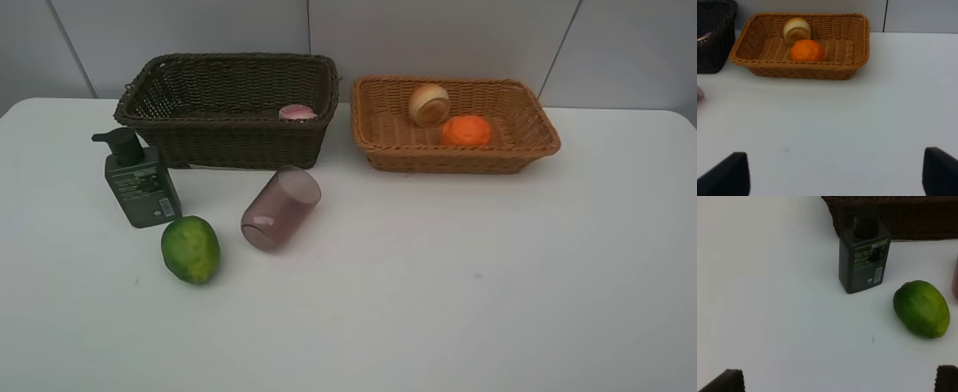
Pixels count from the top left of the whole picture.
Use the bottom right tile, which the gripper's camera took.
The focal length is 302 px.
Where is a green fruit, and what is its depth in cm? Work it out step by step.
Location: (921, 309)
Opposite edges: (903, 284), (943, 335)
Apparent size = sqrt((943 - 903)**2 + (335 - 284)**2) = 65 px
Actual size ~ 7.2 cm
Distance from the camera = focal length * actual size / apparent size = 302 * 7.2 / 65 = 33.5 cm
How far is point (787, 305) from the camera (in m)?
0.392
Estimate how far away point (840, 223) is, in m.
0.417
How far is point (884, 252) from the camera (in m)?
0.354
